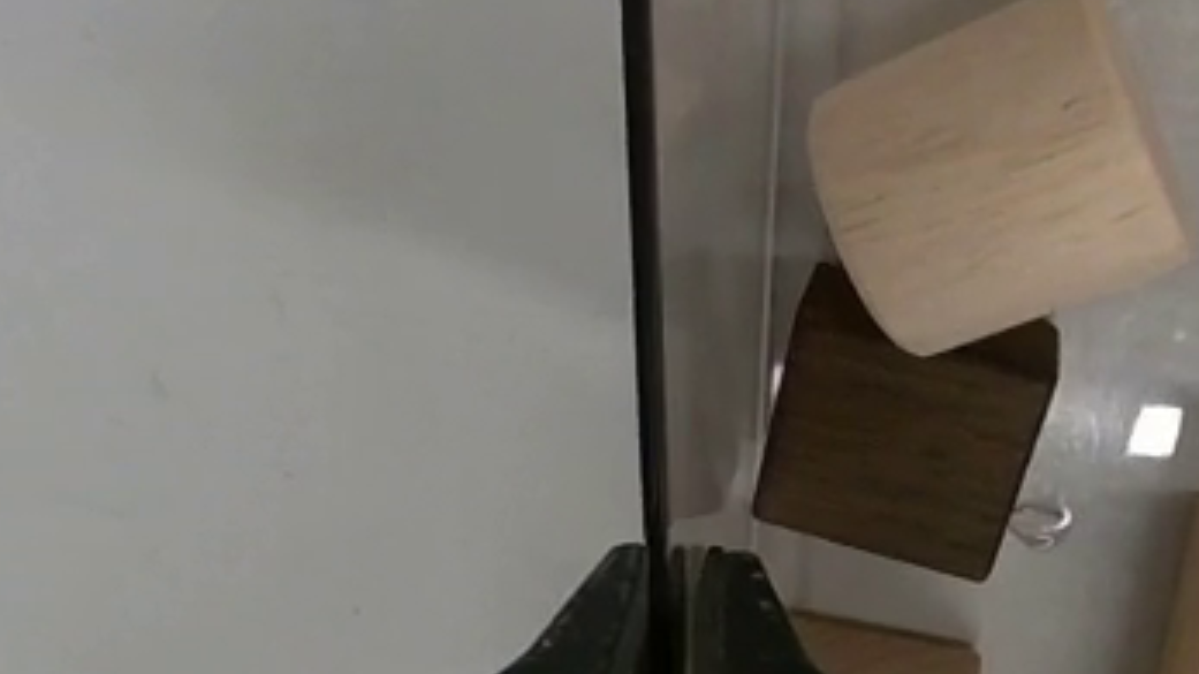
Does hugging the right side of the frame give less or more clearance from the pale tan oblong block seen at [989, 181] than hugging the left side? Less.
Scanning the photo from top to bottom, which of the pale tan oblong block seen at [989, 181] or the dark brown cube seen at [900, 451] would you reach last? The dark brown cube.
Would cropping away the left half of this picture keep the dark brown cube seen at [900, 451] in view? Yes.
